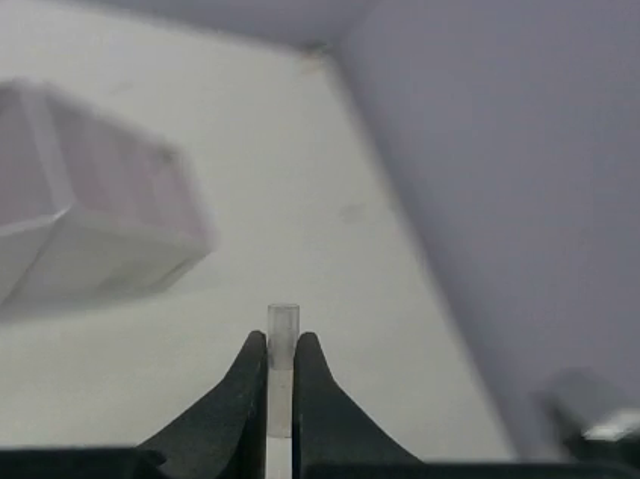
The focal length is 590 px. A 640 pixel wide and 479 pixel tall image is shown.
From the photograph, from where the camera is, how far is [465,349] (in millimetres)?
755

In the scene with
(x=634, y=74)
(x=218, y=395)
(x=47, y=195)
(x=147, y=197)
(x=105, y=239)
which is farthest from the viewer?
(x=634, y=74)

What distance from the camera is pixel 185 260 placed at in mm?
465

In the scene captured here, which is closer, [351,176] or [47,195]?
[47,195]

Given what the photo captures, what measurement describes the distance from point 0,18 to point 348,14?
479 millimetres

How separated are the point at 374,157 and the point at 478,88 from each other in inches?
6.85

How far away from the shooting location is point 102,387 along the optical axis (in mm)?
430

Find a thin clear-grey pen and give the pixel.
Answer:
(283, 325)

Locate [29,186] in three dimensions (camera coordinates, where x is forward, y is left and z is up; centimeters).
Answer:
(32.9, 16.3, 2.9)

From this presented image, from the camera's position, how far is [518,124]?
728mm

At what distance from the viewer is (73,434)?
40.0 centimetres

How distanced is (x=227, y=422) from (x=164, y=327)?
42.0 cm

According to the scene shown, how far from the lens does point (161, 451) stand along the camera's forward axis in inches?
3.07

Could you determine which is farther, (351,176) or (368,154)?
(368,154)

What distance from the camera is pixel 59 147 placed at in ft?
1.168

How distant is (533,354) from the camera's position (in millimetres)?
721

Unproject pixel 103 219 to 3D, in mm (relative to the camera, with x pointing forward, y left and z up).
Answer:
(360, 132, 12)

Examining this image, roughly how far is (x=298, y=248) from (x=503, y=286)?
10.87 inches
